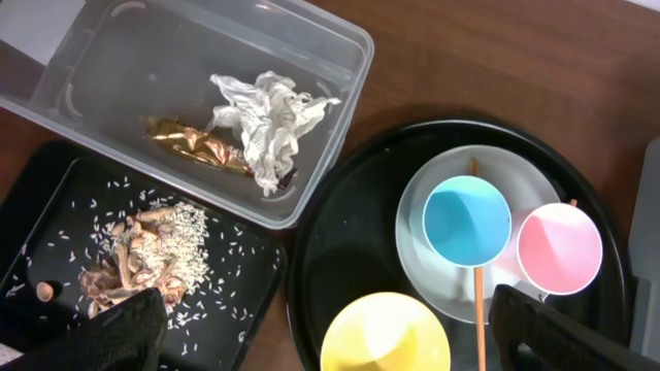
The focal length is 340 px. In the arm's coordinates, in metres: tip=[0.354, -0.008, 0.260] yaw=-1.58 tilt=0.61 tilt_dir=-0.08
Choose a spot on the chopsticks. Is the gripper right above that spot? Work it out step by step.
Chopsticks: at (479, 299)
Where the gripper would land: (316, 254)
Error right in the image ≈ 0.168 m
Error up in the image ≈ -0.043 m
Image right, in the arm's axes = (cos(yaw), sin(yaw)) = (cos(-1.58), sin(-1.58)) = (-0.009, -1.000)
Image up, in the arm's axes = (-sin(yaw), cos(yaw)) = (1.000, -0.009)
Move = error right × image right + error up × image up = 0.168 × (-0.009, -1.000) + (-0.043) × (1.000, -0.009) = (-0.045, -0.168) m
Target = tip + move = (0.354, -0.008) + (-0.045, -0.168) = (0.309, -0.176) m
Distance to move = √((-0.045)² + (-0.168)²) = 0.174 m
Lined up (within 0.02 m)? 0.174 ≥ 0.02, so no
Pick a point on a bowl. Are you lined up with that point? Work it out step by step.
Bowl: at (383, 335)
Where the gripper would land: (316, 254)
Error right in the image ≈ 0.071 m
Error up in the image ≈ -0.082 m
Image right, in the arm's axes = (cos(yaw), sin(yaw)) = (cos(-1.58), sin(-1.58)) = (-0.009, -1.000)
Image up, in the arm's axes = (-sin(yaw), cos(yaw)) = (1.000, -0.009)
Move = error right × image right + error up × image up = 0.071 × (-0.009, -1.000) + (-0.082) × (1.000, -0.009) = (-0.083, -0.070) m
Target = tip + move = (0.354, -0.008) + (-0.083, -0.070) = (0.271, -0.078) m
Distance to move = √((-0.083)² + (-0.070)²) = 0.109 m
Lined up (within 0.02 m)? 0.109 ≥ 0.02, so no
